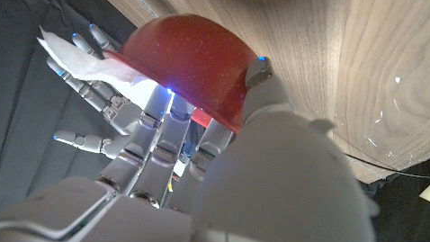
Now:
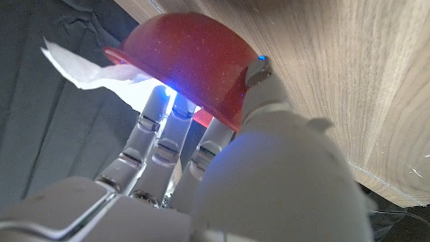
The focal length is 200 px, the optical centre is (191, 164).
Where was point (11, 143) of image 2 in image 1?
out of view
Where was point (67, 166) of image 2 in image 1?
[38, 155]
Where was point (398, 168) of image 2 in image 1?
[357, 140]
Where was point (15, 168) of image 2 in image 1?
out of view
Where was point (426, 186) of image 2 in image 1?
[382, 156]
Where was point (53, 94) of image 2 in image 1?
[17, 76]
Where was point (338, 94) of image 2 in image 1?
[295, 61]
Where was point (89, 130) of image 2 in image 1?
[60, 116]
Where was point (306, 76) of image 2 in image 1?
[265, 45]
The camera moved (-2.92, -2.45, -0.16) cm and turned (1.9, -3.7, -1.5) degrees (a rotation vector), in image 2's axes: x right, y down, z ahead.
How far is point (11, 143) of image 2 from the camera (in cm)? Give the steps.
Match in image 1: out of view, so can't triangulate
Depth by eye ≈ 54.7 cm
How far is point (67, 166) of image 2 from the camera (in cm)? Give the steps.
Match in image 1: (38, 155)
Lens distortion: small
Without the rotation = (38, 155) rotated by (-1.9, 3.7, 1.5) degrees = (58, 158)
Disparity in x = 58 - 67 = -9 px, too small to triangulate
Depth by eye ≈ 66.3 cm
